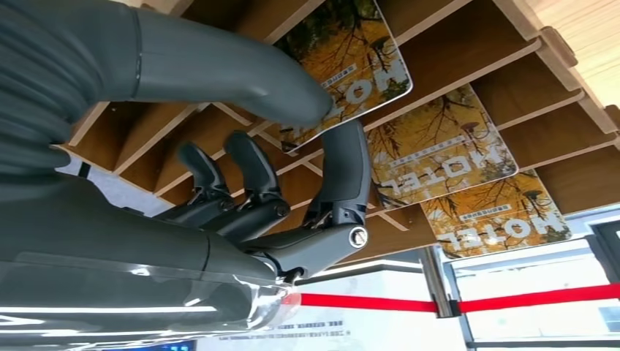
1. is point (x=406, y=199) closer than 20 centimetres to the camera
Yep
